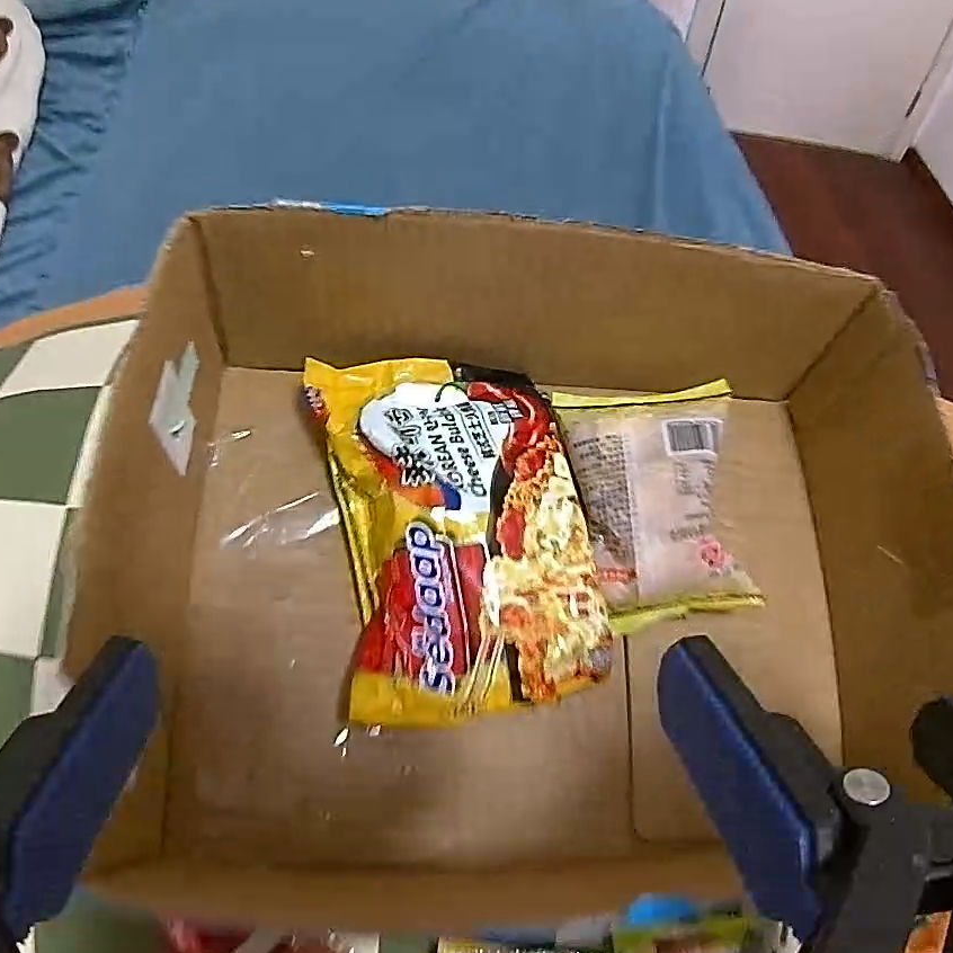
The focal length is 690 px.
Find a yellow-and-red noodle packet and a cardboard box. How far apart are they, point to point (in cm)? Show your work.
Yellow-and-red noodle packet: at (471, 561), depth ≈ 26.5 cm
Cardboard box: at (259, 810), depth ≈ 24.4 cm
Offset across the image ≈ 13.0 cm
Depth offset = 26.5 - 24.4 = 2.1 cm
Total distance = √(offset across the image² + depth offset²) = √(13.0² + 2.1²) = 13.2 cm
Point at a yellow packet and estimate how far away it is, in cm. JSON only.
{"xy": [640, 454], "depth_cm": 29.6}
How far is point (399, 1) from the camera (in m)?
1.116
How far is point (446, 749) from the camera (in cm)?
26.3
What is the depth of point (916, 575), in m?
0.245
